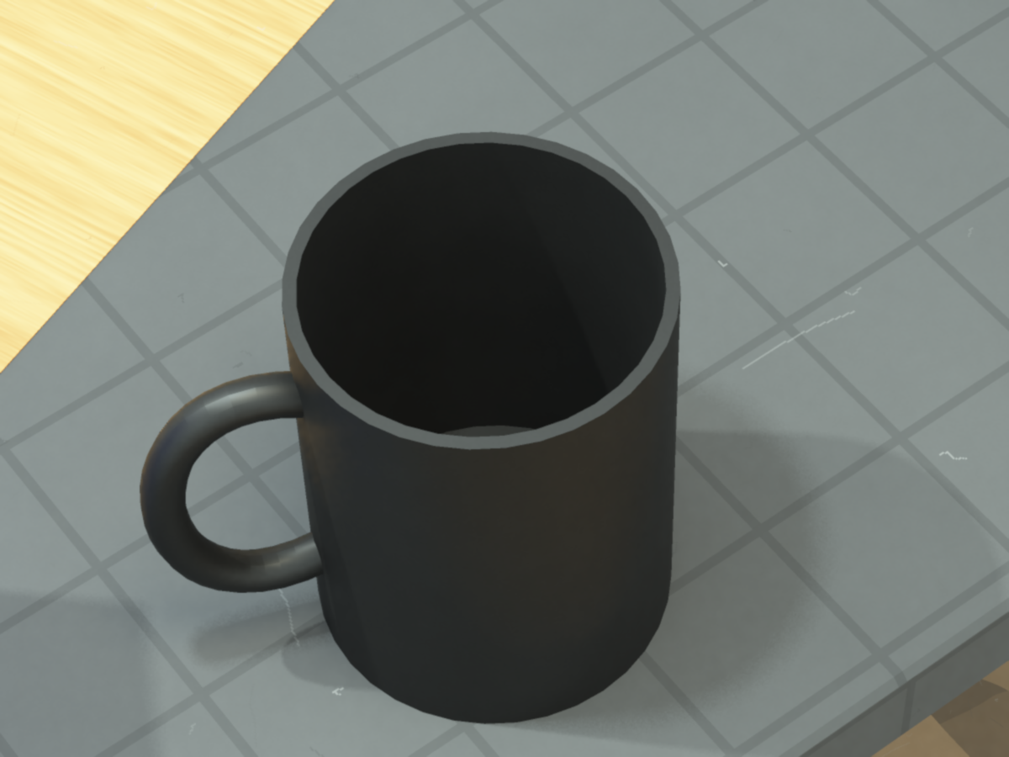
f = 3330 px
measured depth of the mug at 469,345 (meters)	0.774
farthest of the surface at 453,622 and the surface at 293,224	surface at 293,224
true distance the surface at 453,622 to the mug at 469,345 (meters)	0.079
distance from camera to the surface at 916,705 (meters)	0.778
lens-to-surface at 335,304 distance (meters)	0.731
